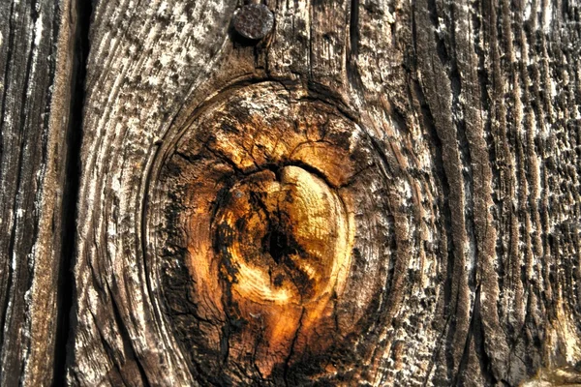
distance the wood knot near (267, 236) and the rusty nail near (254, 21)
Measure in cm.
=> 5
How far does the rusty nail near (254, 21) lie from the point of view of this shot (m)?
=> 0.22
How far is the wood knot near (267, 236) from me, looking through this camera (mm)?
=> 224
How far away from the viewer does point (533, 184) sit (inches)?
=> 9
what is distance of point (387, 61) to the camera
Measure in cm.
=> 23
